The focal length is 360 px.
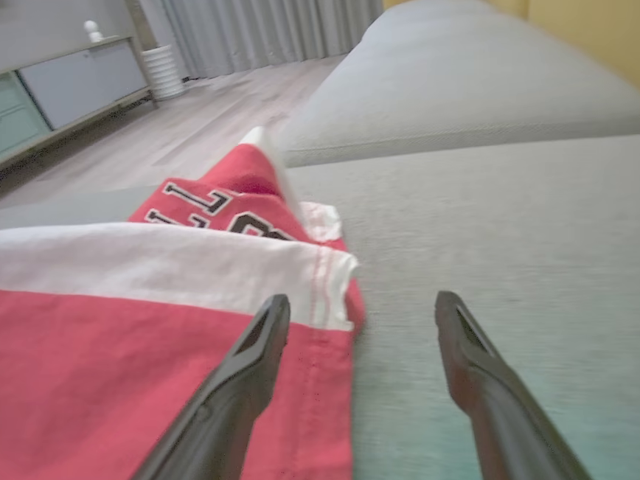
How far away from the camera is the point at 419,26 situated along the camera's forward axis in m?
1.118

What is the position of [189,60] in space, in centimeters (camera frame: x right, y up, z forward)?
(-124.6, 173.1, 379.5)

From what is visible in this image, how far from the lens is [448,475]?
0.106m

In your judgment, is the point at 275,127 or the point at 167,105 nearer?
the point at 275,127

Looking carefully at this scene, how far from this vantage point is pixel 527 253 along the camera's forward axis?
0.179m

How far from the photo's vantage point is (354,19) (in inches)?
128.88

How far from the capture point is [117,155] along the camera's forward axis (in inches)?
82.56

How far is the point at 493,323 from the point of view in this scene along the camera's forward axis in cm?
14.8

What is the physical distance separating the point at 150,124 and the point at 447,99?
2.480m

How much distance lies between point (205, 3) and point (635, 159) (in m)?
4.038

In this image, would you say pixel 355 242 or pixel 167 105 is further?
pixel 167 105

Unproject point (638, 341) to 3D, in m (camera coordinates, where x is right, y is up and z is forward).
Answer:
(0.125, -0.039, 0.126)

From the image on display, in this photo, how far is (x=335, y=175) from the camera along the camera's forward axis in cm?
32.0

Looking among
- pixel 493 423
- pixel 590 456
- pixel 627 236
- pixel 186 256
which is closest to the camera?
pixel 493 423

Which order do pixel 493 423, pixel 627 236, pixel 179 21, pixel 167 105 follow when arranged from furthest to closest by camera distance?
pixel 179 21 → pixel 167 105 → pixel 627 236 → pixel 493 423

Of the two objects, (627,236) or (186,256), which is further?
(627,236)

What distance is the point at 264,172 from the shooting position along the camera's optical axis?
17.9 centimetres

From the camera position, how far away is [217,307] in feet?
0.463

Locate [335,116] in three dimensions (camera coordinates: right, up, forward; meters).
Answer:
(0.024, 0.185, 0.566)

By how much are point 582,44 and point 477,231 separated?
32.30 inches

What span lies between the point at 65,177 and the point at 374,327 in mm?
2253

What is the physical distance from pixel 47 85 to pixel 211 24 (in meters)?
1.908

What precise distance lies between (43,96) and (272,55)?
80.96 inches
